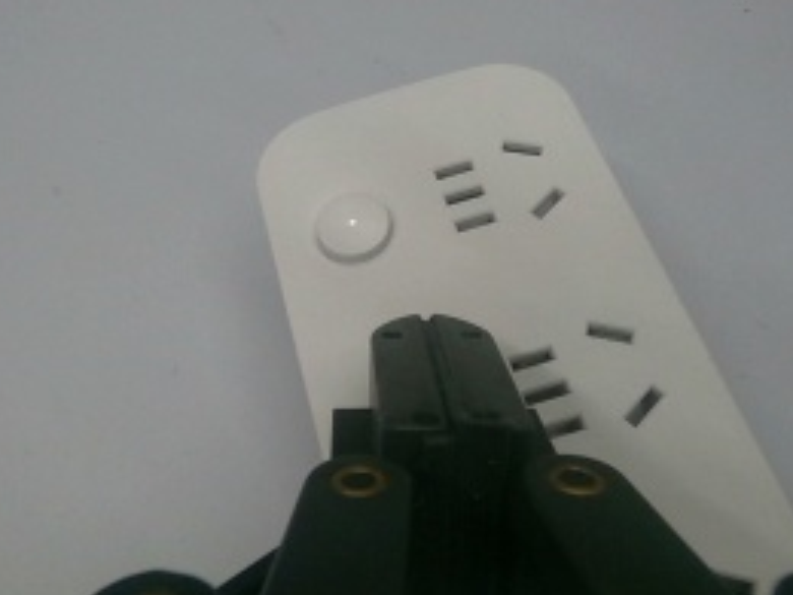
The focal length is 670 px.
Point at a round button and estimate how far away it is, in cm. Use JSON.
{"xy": [352, 224], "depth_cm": 12.6}
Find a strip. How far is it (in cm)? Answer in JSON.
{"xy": [440, 257], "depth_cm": 12.2}
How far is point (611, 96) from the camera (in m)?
0.173
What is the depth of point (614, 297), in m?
0.115
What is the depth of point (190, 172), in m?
0.178
